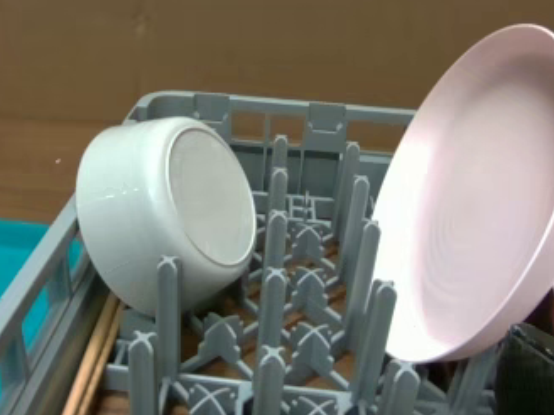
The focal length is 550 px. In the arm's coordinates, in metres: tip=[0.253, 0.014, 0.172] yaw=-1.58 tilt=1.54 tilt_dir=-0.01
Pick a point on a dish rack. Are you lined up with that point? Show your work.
Dish rack: pixel (274, 361)
Going straight down, the gripper lands: below the picture
Gap right in the picture: about 0.019 m
Gap up in the picture: about 0.078 m
Picture right, in the arm's axes = (cos(yaw), sin(yaw)) = (cos(-1.58), sin(-1.58)) = (-0.009, -1.000)
Picture up, in the arm's axes = (-sin(yaw), cos(yaw)) = (1.000, -0.009)
Move = gap right * picture right + gap up * picture up = 0.019 * (-0.009, -1.000) + 0.078 * (1.000, -0.009) = (0.078, -0.020) m
Target = tip + move = (0.253, 0.014) + (0.078, -0.020) = (0.331, -0.006) m
Length of the move = sqrt(0.078^2 + (-0.020)^2) = 0.081 m
Lined up (within 0.02 m)? 0.081 >= 0.02, so no
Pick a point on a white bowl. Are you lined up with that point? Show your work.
White bowl: pixel (164, 196)
Going straight down, the gripper lands: below the picture
Gap right in the picture: about -0.032 m
Gap up in the picture: about 0.162 m
Picture right, in the arm's axes = (cos(yaw), sin(yaw)) = (cos(-1.58), sin(-1.58)) = (-0.009, -1.000)
Picture up, in the arm's axes = (-sin(yaw), cos(yaw)) = (1.000, -0.009)
Move = gap right * picture right + gap up * picture up = -0.032 * (-0.009, -1.000) + 0.162 * (1.000, -0.009) = (0.162, 0.031) m
Target = tip + move = (0.253, 0.014) + (0.162, 0.031) = (0.415, 0.045) m
Length of the move = sqrt(0.162^2 + 0.031^2) = 0.165 m
Lined up (within 0.02 m)? 0.165 >= 0.02, so no
